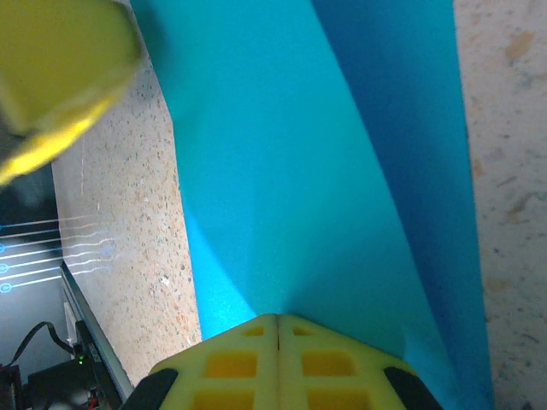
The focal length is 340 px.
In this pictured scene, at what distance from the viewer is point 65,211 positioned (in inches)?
19.10

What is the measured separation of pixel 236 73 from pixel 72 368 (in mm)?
416

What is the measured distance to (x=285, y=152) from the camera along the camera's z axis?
88 mm

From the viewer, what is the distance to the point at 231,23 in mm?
98

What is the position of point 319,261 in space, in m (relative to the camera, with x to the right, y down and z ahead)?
(0.011, 0.013, 0.084)

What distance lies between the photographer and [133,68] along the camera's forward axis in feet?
0.314

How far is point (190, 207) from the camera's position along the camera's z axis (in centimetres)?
13.8

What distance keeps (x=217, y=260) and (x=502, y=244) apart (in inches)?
3.65

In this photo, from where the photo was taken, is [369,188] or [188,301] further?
[188,301]

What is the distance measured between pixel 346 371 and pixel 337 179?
4.2 centimetres

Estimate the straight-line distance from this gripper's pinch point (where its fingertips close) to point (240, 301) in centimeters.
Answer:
2.6

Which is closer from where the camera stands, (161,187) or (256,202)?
(256,202)

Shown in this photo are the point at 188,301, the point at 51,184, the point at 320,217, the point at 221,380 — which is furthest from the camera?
the point at 51,184

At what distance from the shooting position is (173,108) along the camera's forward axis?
13.7 centimetres

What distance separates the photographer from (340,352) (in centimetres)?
7.1

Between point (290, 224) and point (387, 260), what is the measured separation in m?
0.029

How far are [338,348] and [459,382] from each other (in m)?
0.023

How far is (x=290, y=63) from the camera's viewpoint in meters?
0.082

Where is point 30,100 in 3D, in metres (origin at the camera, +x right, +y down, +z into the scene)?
(-0.058, -0.026, 0.079)

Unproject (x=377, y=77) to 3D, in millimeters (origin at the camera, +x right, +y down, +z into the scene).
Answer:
(20, -26, 65)

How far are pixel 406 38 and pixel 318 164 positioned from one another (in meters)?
0.032

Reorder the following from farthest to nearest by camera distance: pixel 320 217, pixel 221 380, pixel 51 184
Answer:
pixel 51 184 > pixel 320 217 > pixel 221 380

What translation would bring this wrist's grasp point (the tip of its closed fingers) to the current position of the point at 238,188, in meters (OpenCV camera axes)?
(-0.013, -0.041, 0.014)

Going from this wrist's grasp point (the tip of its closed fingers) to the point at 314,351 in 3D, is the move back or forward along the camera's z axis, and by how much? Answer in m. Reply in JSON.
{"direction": "back", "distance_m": 0.021}

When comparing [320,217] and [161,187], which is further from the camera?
[161,187]

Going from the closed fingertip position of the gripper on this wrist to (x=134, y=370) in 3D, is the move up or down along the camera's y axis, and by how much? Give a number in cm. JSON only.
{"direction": "down", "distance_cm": 9.3}

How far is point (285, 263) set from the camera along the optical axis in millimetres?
94
